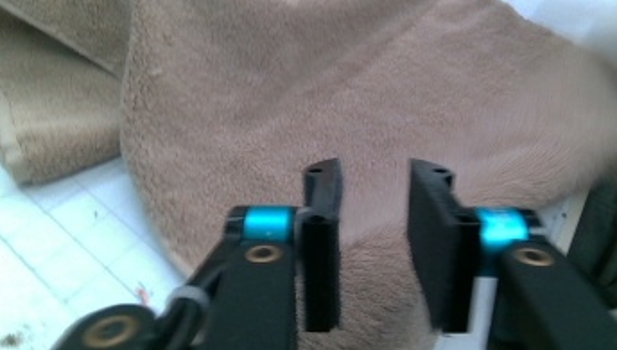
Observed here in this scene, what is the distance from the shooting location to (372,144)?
233 mm

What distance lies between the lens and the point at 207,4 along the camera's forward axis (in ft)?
0.781

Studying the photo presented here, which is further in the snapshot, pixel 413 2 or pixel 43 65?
pixel 413 2

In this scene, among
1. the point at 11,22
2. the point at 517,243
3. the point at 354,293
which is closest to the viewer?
the point at 517,243

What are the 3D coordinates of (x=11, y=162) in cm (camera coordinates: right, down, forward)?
(-14.6, -0.6, 20.3)

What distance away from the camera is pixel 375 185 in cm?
21.5

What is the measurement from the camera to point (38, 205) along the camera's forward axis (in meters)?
0.204

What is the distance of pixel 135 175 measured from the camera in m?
0.202

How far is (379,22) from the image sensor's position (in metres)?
0.287

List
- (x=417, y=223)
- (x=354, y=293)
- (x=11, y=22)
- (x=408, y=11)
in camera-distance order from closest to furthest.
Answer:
(x=417, y=223) → (x=354, y=293) → (x=11, y=22) → (x=408, y=11)

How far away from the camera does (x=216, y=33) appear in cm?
23.9

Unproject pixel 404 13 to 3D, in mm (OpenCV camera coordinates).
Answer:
(75, -126, 298)

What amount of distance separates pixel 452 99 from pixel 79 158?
22.7 cm

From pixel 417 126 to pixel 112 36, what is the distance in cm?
19.2

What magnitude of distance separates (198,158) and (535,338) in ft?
0.615

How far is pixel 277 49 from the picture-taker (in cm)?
25.1

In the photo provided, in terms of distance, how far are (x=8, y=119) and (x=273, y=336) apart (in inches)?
9.31

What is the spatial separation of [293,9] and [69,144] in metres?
0.154

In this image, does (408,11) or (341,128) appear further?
(408,11)

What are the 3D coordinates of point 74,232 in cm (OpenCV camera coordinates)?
(-11.2, 2.8, 19.6)

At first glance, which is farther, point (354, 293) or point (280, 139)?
point (280, 139)

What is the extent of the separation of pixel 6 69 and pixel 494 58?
0.317 m

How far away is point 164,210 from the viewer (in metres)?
0.195
